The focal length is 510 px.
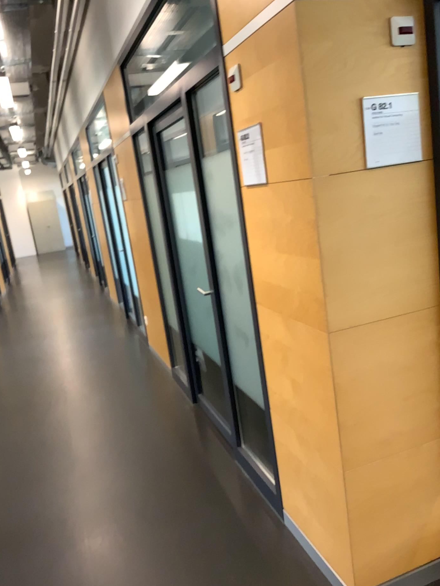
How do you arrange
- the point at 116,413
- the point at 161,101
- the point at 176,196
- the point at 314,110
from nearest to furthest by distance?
the point at 314,110 → the point at 161,101 → the point at 176,196 → the point at 116,413

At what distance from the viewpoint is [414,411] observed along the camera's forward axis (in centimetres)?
185

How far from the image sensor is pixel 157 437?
11.2 feet

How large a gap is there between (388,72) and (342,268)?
624 millimetres

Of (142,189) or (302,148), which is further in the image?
(142,189)

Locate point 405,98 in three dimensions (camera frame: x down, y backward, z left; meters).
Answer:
(-0.62, -1.62, -0.59)

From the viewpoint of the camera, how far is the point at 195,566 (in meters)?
2.20

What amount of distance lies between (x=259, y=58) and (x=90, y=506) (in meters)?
2.35

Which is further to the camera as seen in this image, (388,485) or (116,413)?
(116,413)

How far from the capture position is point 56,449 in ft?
11.3

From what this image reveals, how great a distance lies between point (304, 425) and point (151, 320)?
283cm

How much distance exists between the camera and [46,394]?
4.46 metres

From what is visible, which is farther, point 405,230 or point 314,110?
point 405,230

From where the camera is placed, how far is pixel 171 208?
3.53 meters

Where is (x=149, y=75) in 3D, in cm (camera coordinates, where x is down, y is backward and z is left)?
(-198, -463, 64)

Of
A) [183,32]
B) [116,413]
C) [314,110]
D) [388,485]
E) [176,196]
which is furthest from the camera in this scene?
[183,32]

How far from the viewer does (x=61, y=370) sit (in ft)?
16.4

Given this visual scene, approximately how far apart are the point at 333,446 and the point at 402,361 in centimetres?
38

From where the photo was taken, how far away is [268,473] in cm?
259

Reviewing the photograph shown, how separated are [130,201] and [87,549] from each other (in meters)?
2.92

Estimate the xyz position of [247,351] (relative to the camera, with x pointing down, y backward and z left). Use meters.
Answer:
(0.29, -2.50, -0.13)

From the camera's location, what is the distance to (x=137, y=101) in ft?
15.3

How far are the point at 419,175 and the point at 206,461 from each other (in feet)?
6.81
